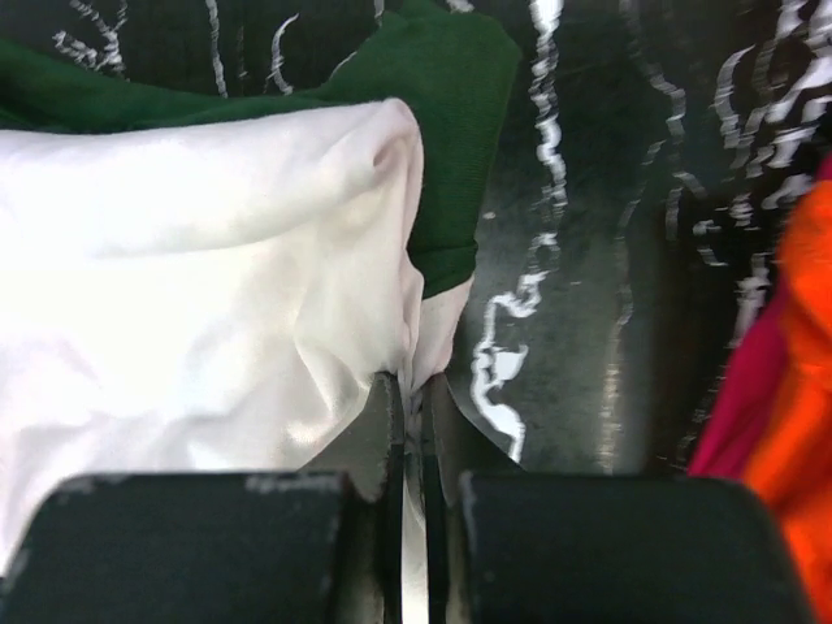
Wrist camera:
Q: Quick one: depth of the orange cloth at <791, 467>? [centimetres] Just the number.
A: 20
